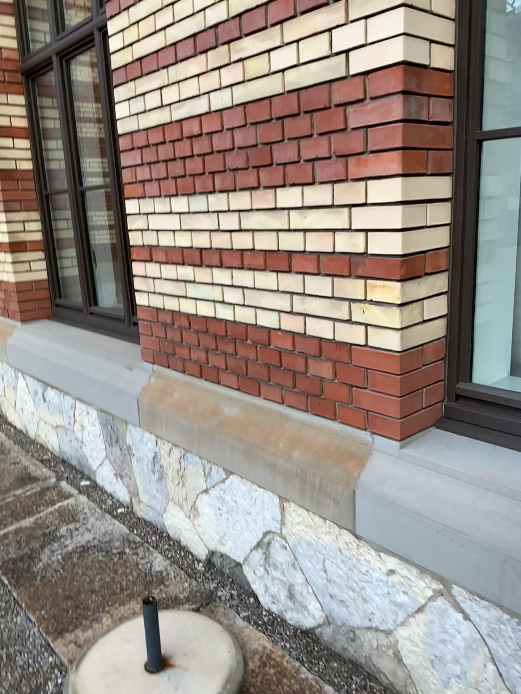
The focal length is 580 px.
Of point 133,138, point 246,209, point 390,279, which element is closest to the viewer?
point 390,279

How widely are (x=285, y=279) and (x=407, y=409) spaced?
60cm

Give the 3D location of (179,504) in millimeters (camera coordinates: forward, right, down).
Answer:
(2664, -372, 764)

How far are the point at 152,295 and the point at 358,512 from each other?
146 centimetres

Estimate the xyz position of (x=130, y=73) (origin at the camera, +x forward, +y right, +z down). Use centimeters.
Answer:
(249, -56, -115)

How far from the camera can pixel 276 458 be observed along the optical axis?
2.08 m

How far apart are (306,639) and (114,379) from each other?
1635 mm

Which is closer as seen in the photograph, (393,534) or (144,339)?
(393,534)

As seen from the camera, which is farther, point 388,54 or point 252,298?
point 252,298

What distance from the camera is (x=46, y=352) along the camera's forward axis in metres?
3.67

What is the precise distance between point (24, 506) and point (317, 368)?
211 centimetres

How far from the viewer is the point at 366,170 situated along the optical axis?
166 centimetres

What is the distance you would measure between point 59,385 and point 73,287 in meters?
1.00

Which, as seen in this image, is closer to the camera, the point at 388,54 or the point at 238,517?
the point at 388,54

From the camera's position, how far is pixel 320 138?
1.76m

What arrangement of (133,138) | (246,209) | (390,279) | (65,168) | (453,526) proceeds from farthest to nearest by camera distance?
(65,168), (133,138), (246,209), (390,279), (453,526)

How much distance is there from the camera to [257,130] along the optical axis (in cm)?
197

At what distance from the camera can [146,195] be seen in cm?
258

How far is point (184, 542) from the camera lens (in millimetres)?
2715

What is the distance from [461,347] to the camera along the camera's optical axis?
193 cm

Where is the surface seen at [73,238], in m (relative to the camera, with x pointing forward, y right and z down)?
(4.18, -1.35, -0.73)

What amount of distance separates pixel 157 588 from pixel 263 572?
0.48m

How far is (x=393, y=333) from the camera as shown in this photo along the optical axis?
1.72 m
